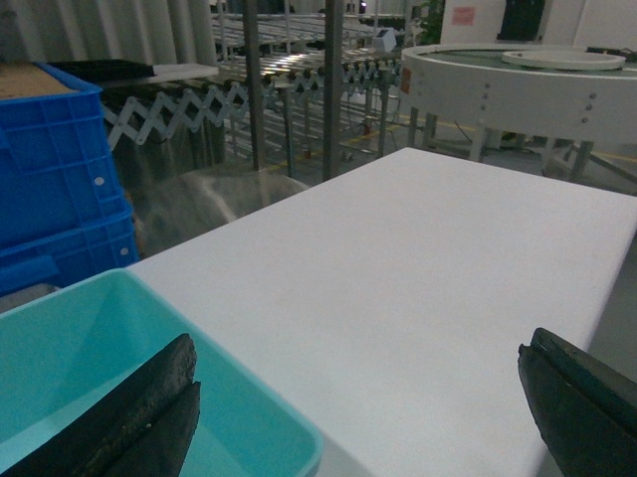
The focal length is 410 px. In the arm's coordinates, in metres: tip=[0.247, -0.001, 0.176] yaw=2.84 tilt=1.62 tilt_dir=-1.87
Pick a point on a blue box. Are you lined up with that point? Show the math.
Blue box: at (85, 339)
Where the gripper would land if it went straight down: below the image
Error right in the image ≈ -0.212 m
Error up in the image ≈ 0.192 m
Image right, in the arm's axes = (cos(yaw), sin(yaw)) = (cos(2.84), sin(2.84)) = (-0.955, 0.297)
Image up, in the arm's axes = (-sin(yaw), cos(yaw)) = (-0.297, -0.955)
Move = error right · image right + error up · image up = -0.212 · (-0.955, 0.297) + 0.192 · (-0.297, -0.955) = (0.145, -0.246) m
New position = tip + move = (0.247, -0.001) + (0.145, -0.246) = (0.392, -0.247) m
Length of the move = √(0.145² + (-0.246)²) = 0.286 m
Lined up (within 0.02 m)? 0.286 ≥ 0.02, so no
